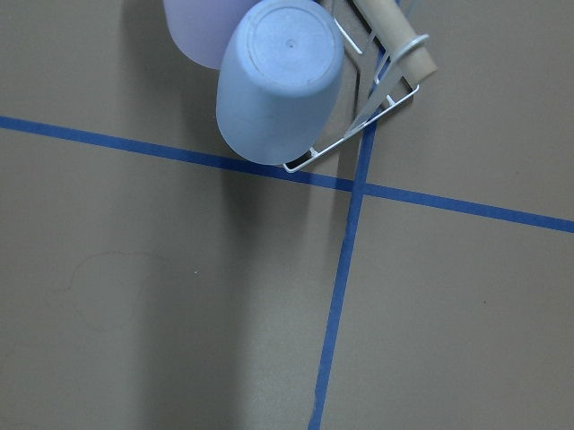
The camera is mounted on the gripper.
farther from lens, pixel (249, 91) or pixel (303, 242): Pixel (303, 242)
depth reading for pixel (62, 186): 358 millimeters
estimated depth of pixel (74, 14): 357 millimeters
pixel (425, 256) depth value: 364 millimeters
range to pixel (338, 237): 363 millimeters
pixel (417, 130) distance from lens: 364 millimeters
